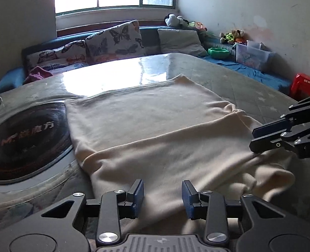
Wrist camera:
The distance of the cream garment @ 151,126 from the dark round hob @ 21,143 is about 22.5 cm.
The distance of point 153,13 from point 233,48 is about 147.0 cm.
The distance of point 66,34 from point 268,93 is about 223.0 cm.
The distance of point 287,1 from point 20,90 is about 243.6 cm.
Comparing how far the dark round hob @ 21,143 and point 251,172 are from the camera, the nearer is point 251,172.
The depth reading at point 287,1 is 132.3 cm.
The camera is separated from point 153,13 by 265.0 cm.
